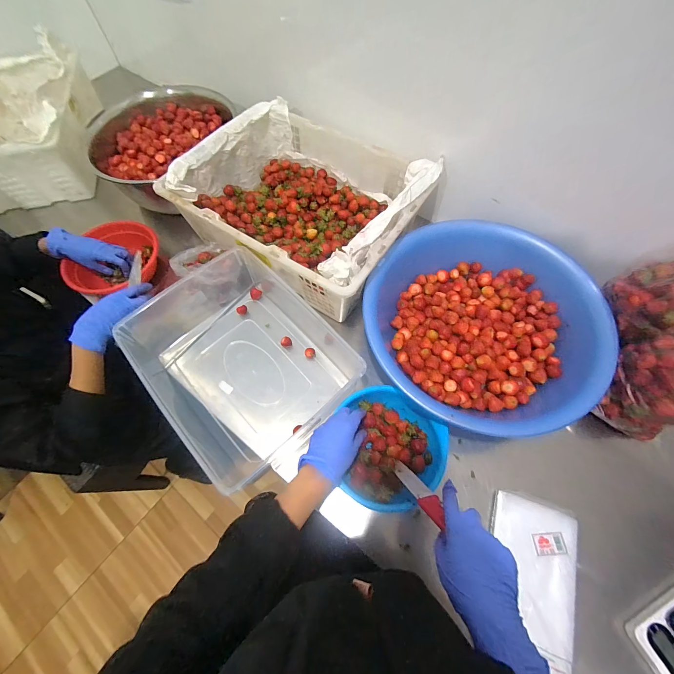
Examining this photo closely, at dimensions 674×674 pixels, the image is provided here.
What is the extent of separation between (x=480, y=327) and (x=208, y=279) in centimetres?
56.2

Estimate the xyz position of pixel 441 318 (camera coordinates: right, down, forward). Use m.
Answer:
(0.208, -0.037, 0.623)

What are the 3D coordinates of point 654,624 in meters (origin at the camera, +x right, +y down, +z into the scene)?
(0.445, 0.403, 0.437)

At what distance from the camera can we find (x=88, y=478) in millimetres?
834

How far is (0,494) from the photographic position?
3.911 ft

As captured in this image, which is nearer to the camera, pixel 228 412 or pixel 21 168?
pixel 228 412

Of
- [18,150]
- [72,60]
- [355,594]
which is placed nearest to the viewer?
[355,594]

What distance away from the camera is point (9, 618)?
103.4cm

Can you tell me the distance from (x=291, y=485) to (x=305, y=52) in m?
1.235

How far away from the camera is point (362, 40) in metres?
0.943

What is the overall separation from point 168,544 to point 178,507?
129mm

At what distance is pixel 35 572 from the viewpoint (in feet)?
3.581

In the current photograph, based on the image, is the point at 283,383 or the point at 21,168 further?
the point at 21,168

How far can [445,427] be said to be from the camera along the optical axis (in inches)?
19.78

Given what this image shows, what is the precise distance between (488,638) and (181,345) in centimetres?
65.1

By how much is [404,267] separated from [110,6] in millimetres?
1416

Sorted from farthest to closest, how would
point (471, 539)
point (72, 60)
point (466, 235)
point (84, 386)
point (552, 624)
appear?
1. point (72, 60)
2. point (466, 235)
3. point (84, 386)
4. point (552, 624)
5. point (471, 539)

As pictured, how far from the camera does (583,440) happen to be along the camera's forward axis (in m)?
0.587

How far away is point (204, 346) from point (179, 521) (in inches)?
35.87

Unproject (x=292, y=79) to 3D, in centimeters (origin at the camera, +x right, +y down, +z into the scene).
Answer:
(-14.8, -85.2, 103.3)

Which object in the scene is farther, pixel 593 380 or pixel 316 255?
pixel 316 255

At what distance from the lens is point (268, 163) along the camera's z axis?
85.1cm

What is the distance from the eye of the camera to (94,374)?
1.888 ft
